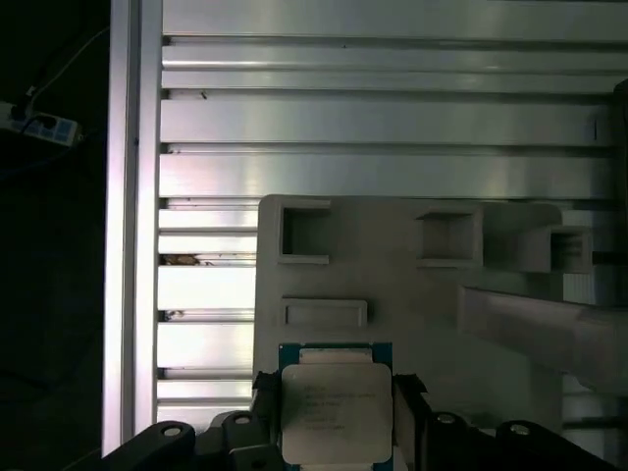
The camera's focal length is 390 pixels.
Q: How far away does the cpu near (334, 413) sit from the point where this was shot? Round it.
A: Roughly 0.14 metres from the viewpoint.
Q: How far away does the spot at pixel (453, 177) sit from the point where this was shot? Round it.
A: Roughly 0.28 metres from the viewpoint.
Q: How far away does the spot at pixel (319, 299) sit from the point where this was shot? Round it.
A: Roughly 0.26 metres from the viewpoint.
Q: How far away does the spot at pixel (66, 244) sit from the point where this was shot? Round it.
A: Roughly 1.07 metres from the viewpoint.
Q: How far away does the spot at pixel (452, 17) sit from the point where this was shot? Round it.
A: Roughly 0.29 metres from the viewpoint.
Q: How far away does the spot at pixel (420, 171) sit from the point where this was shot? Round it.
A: Roughly 0.28 metres from the viewpoint.
